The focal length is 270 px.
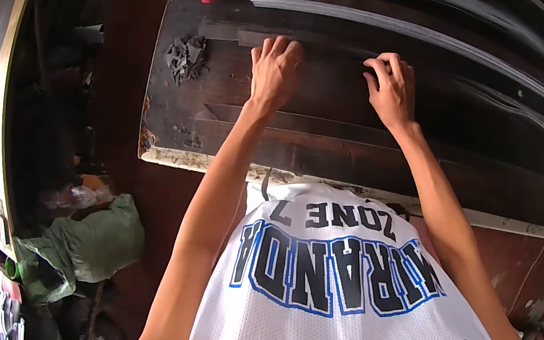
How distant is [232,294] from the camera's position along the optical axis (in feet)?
0.807

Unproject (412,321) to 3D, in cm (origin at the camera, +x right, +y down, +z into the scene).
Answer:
(12.6, 13.9, 19.2)

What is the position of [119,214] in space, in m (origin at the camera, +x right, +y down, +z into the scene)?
(-0.858, 0.235, 1.314)

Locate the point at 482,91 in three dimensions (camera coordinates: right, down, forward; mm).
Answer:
(438, -174, 421)

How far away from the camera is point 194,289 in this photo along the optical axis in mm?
264

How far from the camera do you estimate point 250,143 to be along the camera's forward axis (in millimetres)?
400

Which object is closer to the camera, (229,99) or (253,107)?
(253,107)

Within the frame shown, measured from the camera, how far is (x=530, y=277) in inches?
51.07

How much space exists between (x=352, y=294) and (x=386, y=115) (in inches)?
12.12

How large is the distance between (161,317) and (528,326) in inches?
139.06

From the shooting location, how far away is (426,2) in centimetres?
38.4

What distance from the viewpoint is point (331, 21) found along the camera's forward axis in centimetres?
45.9

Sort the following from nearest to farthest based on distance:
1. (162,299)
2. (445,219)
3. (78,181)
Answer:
(162,299)
(445,219)
(78,181)

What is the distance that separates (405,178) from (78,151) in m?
1.588

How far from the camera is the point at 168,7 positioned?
1.536 ft

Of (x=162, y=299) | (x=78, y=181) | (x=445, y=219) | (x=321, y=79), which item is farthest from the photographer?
(x=78, y=181)

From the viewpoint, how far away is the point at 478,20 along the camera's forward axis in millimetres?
378

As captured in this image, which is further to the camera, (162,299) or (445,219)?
(445,219)

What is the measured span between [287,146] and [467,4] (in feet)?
1.661

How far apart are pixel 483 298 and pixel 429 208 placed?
0.173 meters

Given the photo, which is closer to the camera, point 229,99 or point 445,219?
point 445,219

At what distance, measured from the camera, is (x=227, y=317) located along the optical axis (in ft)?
0.707

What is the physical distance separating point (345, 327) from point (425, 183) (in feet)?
0.919
